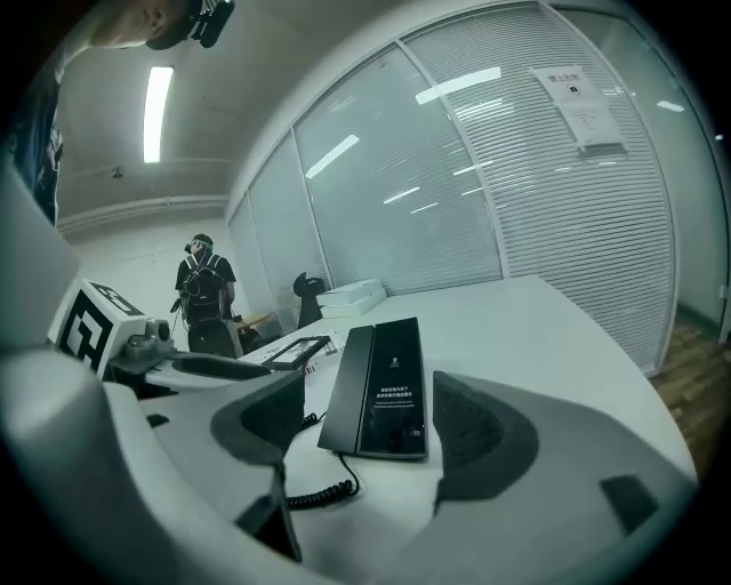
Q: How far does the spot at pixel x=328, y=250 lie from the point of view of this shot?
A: 1212 millimetres
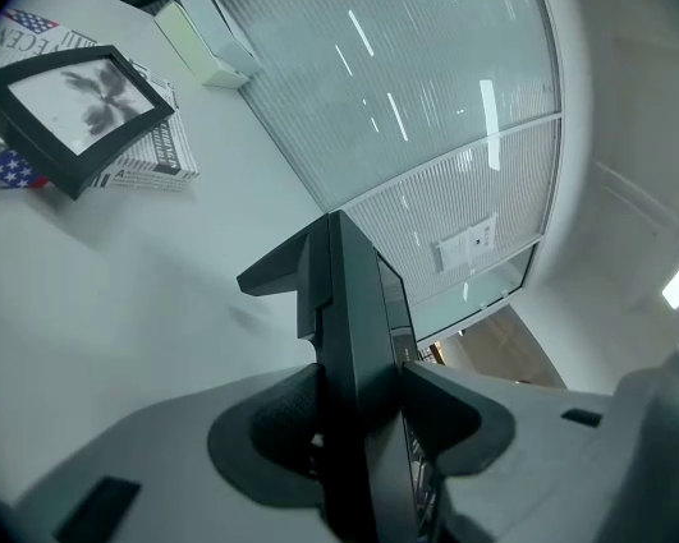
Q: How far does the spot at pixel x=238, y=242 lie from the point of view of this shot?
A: 245 millimetres
